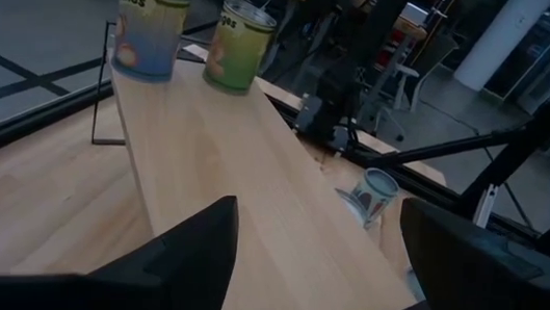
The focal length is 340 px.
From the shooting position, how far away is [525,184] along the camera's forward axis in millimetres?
3608

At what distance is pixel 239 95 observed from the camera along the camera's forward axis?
446 mm

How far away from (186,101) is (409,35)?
264.8 centimetres

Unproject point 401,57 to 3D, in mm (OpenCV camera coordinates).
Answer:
(1133, -869, 2940)

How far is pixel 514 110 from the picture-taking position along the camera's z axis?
4.931 metres

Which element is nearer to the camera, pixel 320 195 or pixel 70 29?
pixel 320 195

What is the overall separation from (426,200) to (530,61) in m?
5.273

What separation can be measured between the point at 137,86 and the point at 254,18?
154 mm

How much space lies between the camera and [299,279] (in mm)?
245

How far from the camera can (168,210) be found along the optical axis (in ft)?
0.810

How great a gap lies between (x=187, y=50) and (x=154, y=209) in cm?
67.5

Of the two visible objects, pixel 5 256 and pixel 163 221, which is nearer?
pixel 163 221

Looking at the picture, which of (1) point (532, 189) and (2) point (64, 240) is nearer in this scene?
(2) point (64, 240)

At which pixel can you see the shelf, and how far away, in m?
[219,175], 0.302 m

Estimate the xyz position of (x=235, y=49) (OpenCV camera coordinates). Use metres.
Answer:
(-0.048, -0.129, 0.414)

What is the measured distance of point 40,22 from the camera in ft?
7.928

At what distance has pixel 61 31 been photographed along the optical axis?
244.2 cm

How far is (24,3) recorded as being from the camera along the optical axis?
2.530 m
